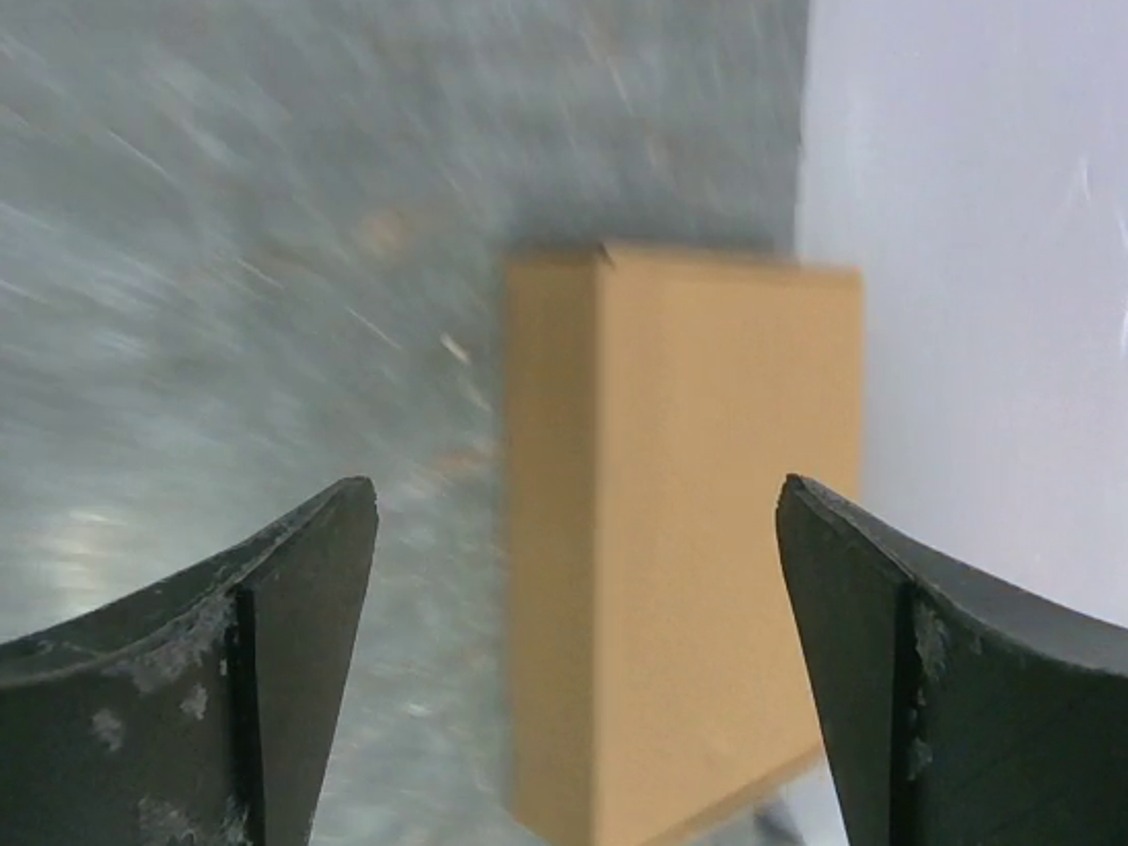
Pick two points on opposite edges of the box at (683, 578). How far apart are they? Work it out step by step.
Actual span ≈ 26.1 cm
Edges: (683, 252), (683, 840)
Span in pixels = 840 - 252 = 588 px
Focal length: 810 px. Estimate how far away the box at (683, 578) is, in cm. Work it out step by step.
Depth = focal length * actual span / span in pixels = 810 * 26.1 / 588 = 36.0 cm
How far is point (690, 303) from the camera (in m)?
0.337
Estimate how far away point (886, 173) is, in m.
0.478
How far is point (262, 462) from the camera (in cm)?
29.1
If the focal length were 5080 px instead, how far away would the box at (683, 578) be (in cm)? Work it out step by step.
Depth = focal length * actual span / span in pixels = 5080 * 26.1 / 588 = 225.5 cm
